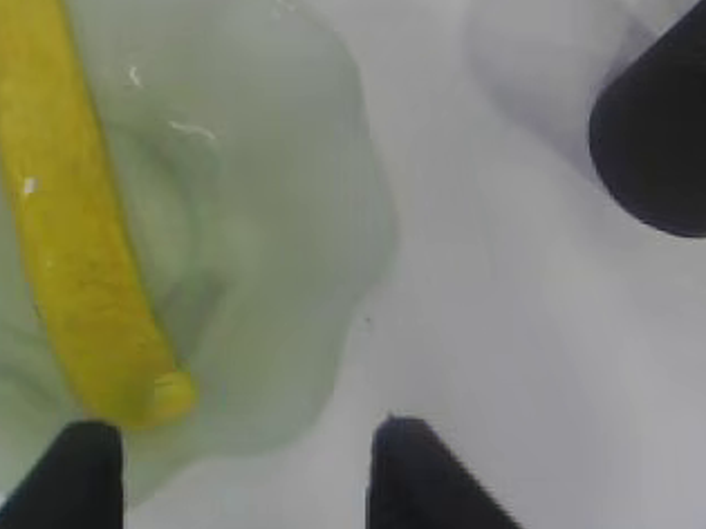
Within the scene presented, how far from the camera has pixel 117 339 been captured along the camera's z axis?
349mm

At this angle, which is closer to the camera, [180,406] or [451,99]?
[180,406]

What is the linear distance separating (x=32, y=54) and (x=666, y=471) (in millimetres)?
284

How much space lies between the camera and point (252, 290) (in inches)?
16.13

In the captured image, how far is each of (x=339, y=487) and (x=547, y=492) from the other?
0.080 m

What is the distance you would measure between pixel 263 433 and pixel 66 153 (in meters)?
0.118

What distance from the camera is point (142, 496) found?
13.13 inches

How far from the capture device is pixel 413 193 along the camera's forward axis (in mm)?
452

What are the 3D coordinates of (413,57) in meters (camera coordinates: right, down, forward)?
(0.026, -0.089, 0.474)

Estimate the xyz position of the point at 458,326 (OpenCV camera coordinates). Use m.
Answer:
(0.041, 0.024, 0.439)

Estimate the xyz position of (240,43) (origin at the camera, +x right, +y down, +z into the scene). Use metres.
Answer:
(-0.042, -0.083, 0.410)

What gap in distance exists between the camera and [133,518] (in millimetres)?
381

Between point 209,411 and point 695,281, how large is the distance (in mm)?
221

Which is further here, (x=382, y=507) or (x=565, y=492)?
(x=565, y=492)

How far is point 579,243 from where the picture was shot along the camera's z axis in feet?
1.529

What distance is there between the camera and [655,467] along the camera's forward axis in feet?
1.450

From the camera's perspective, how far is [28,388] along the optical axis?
1.240 feet

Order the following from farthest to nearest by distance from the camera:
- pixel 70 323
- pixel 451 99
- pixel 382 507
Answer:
pixel 451 99
pixel 70 323
pixel 382 507

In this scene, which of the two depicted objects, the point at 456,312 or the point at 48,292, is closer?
the point at 48,292

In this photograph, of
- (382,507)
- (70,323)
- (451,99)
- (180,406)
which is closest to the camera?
(382,507)

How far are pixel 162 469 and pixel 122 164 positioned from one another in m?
0.133

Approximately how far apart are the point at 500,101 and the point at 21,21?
20.8 centimetres

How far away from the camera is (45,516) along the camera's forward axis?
9.3 cm
